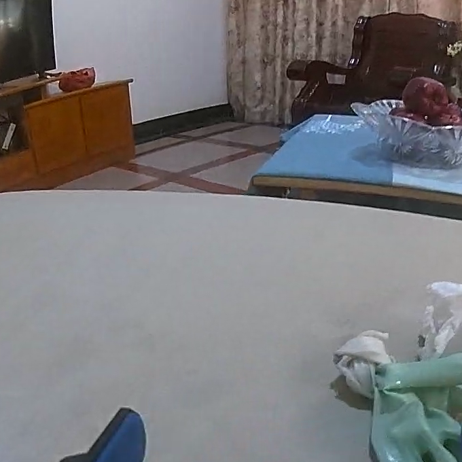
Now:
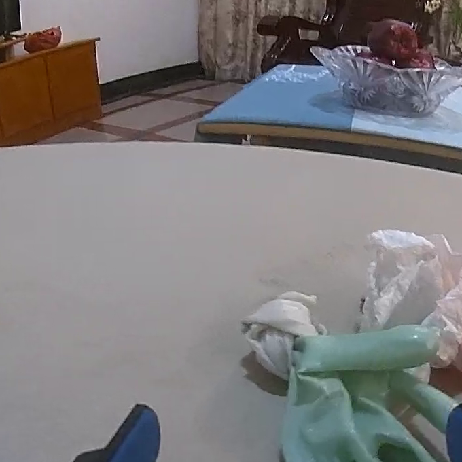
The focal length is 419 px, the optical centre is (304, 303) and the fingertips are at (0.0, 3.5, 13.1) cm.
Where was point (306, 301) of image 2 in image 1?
[381, 337]
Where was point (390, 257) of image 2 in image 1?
[444, 303]
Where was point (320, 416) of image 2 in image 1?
[402, 419]
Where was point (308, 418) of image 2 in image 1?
[393, 422]
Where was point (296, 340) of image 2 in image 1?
[378, 367]
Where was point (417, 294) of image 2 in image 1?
out of view
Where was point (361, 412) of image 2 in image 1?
[431, 416]
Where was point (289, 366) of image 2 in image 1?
[373, 386]
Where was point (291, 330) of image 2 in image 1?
[373, 359]
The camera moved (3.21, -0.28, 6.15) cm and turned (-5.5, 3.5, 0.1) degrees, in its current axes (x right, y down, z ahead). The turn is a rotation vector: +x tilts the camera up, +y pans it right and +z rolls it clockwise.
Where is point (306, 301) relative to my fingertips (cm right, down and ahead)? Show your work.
Same point in image 1: (381, 337)
Lens distortion: small
Corrected for the turn = (381, 337) rotated by (5.5, -3.5, -0.1) degrees = (355, 296)
Shift in x = 355 - 306 = 49 px
Pixels from centre = 355 - 304 = 51 px
Depth = (focal length · move right - pixels from centre · move ahead) / shift = (419 · 3.21 - 51 · 6.15) / 49 = (1344.99 - 313.65) / 49 = 1031.34 / 49 = 21.0 cm
Right of the camera = (x - centre x) · depth / focal length = (306 - 304) · 21.0 / 419 = 0.1 cm
Down from the camera = (y - centre y) · depth / focal length = (301 - 303) · 21.0 / 419 = -0.1 cm
Offset = (right, down, depth) - fingertips = (0.1, -0.1, 21.0) - (0.0, 3.5, 13.1) = (0.1, -3.6, 7.9) cm
Between the fingers? no
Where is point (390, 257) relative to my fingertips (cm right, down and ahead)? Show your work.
Same point in image 1: (444, 303)
Lens distortion: too large to triangulate
Depth ≈ 20.0 cm
Right of the camera = (x - centre x) · depth / focal length = (390 - 304) · 20.0 / 419 = 4.1 cm
Down from the camera = (y - centre y) · depth / focal length = (257 - 303) · 20.0 / 419 = -2.2 cm
Offset = (right, down, depth) - fingertips = (4.1, -2.2, 20.0) - (0.0, 3.5, 13.1) = (4.1, -5.7, 6.9) cm
Between the fingers? no
